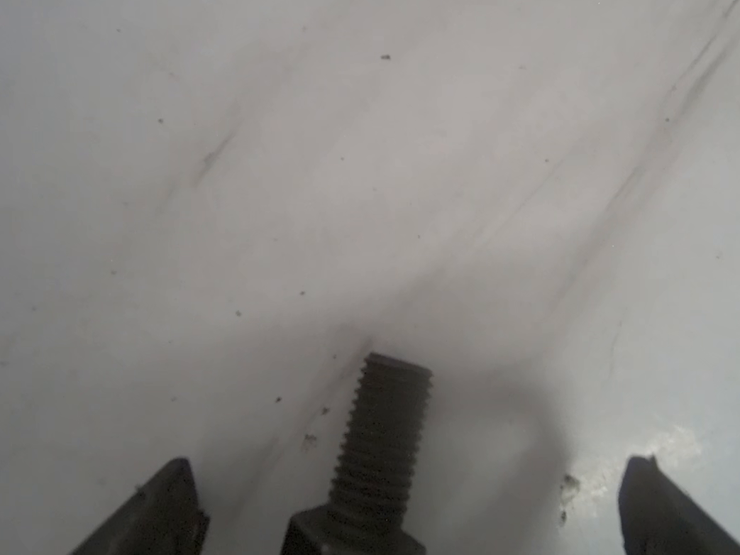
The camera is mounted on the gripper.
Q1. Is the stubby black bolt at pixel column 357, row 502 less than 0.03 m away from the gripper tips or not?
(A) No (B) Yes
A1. B

